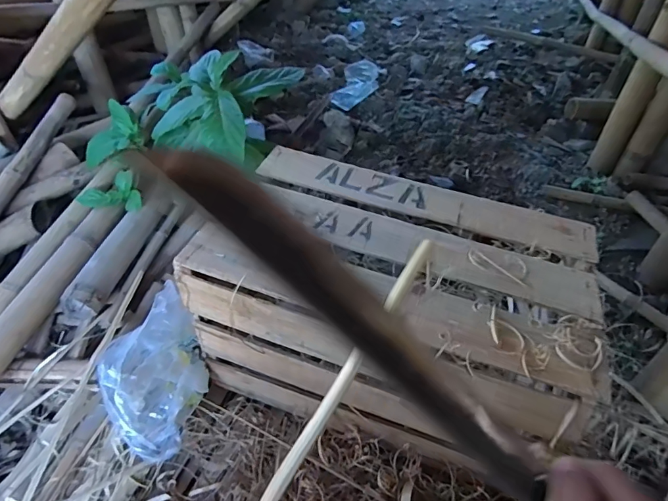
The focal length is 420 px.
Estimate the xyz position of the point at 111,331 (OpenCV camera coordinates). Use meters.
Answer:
(-0.455, 0.166, 0.850)

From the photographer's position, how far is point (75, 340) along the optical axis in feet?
2.811

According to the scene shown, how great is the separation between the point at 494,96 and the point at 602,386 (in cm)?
157.9

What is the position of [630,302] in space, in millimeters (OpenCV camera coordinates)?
(719, 127, 1007)

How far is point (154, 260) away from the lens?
1.001 m

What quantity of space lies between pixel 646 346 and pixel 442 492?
66.9cm

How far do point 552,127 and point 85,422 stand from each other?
68.69 inches

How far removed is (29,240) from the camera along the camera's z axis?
1007 mm

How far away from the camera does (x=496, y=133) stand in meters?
1.594

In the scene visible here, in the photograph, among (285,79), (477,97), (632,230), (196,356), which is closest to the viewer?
(196,356)

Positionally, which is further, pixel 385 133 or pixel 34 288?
pixel 385 133

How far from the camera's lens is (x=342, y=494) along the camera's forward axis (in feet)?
2.231

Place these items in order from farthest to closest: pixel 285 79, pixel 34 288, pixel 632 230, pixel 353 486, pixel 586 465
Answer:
1. pixel 632 230
2. pixel 285 79
3. pixel 34 288
4. pixel 353 486
5. pixel 586 465

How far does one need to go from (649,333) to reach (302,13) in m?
2.258

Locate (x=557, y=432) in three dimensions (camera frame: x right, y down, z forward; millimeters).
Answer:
(264, 216, 491)

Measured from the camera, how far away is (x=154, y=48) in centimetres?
175.8

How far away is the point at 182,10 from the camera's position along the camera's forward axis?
5.260ft

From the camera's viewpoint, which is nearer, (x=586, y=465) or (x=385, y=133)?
(x=586, y=465)

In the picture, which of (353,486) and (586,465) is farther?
(353,486)

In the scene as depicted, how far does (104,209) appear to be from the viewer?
3.439 ft

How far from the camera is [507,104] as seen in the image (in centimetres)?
174.6

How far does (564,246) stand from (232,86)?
33.93 inches

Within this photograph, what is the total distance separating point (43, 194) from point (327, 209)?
0.860 m
